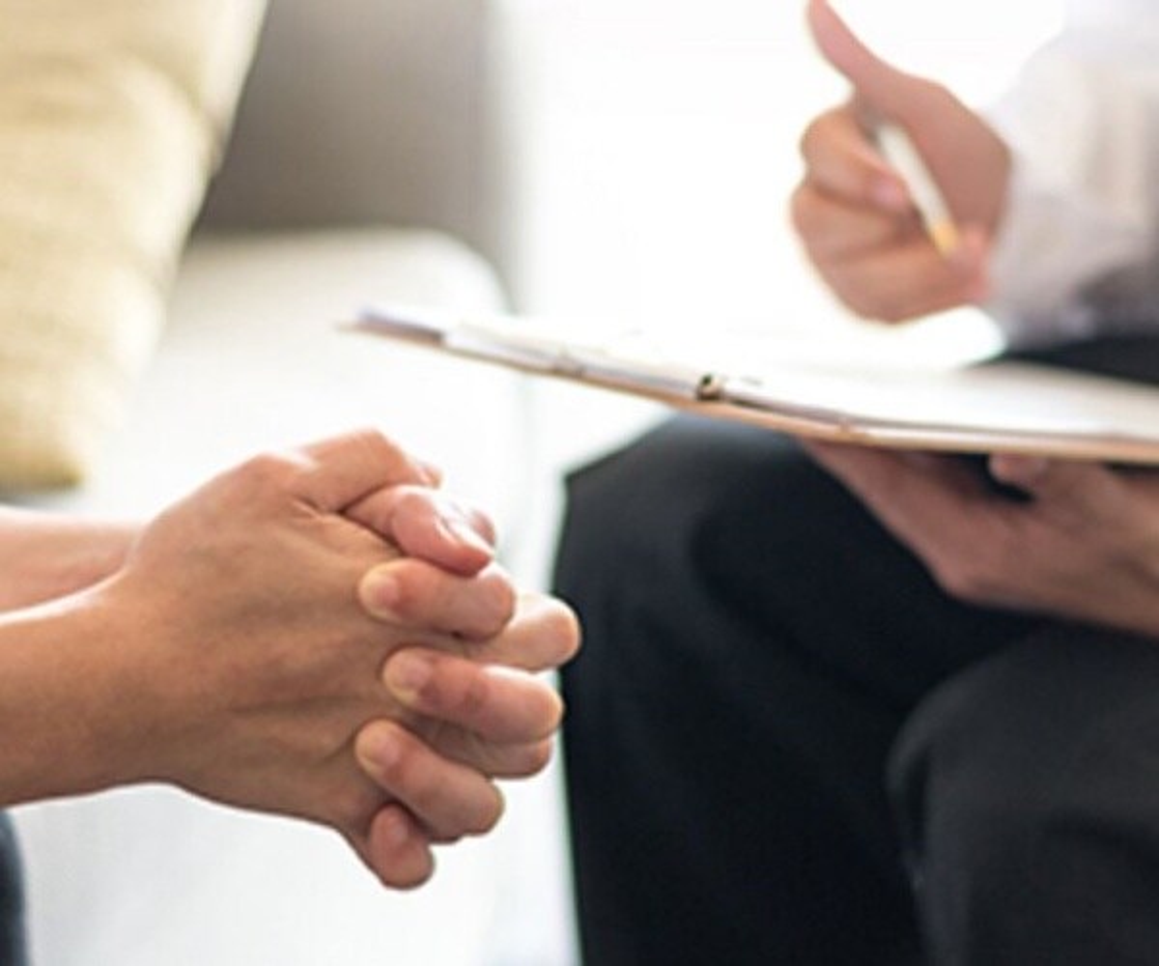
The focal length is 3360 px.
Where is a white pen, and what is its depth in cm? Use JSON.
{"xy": [920, 186], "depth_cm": 127.0}
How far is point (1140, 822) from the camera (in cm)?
105.3
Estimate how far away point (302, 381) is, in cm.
134.5
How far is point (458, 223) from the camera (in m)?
1.585
